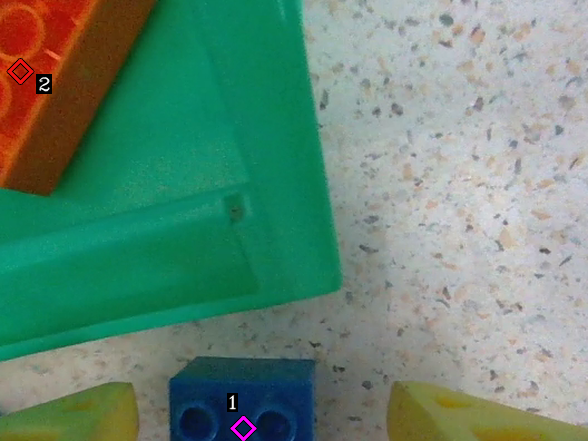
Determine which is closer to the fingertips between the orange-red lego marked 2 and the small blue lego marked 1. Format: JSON {"value": "small blue lego"}
